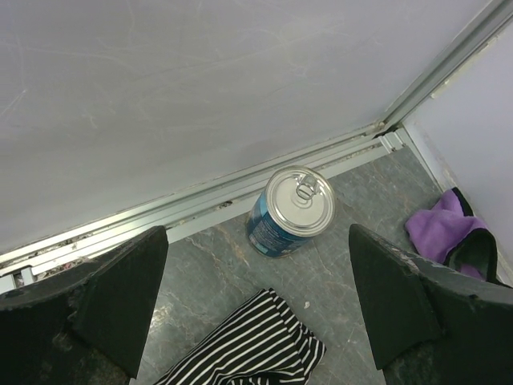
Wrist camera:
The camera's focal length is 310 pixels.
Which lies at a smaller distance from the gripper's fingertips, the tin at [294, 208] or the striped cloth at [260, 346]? The tin
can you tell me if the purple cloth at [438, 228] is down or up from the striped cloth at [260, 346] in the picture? Up
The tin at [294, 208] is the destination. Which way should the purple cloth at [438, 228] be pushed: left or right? Left
